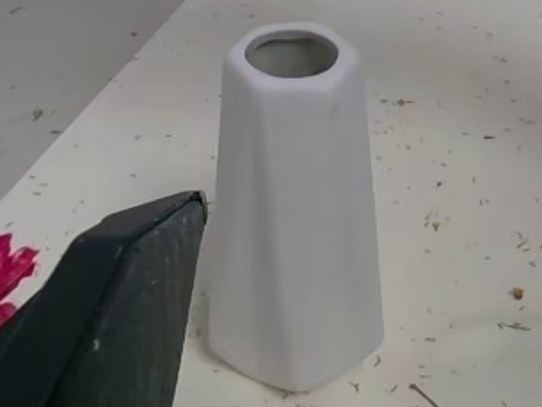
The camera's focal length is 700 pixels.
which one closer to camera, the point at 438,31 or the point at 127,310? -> The point at 127,310.
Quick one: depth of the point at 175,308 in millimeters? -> 94 millimeters.
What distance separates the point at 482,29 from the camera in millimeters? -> 494 millimeters.
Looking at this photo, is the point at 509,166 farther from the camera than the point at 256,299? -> Yes.
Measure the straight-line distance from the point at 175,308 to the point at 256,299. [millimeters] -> 167 millimeters.
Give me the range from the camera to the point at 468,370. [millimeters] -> 294 millimeters.
